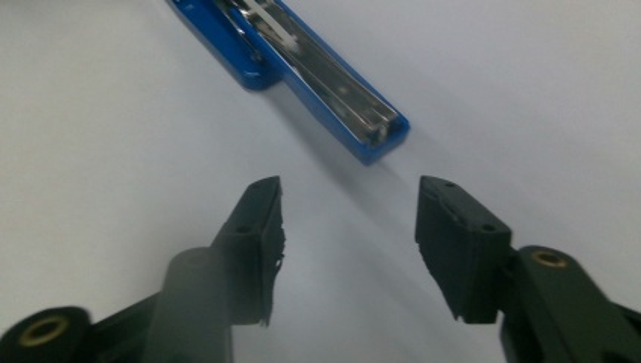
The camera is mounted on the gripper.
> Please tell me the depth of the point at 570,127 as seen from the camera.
I'd estimate 16.7 centimeters.
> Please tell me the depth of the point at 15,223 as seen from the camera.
I'd estimate 15.7 centimeters.
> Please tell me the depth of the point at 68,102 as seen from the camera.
I'd estimate 18.7 centimeters.
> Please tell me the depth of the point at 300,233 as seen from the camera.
I'd estimate 15.0 centimeters.
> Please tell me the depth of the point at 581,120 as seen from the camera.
I'd estimate 16.9 centimeters.
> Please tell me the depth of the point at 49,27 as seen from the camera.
I'd estimate 21.3 centimeters.
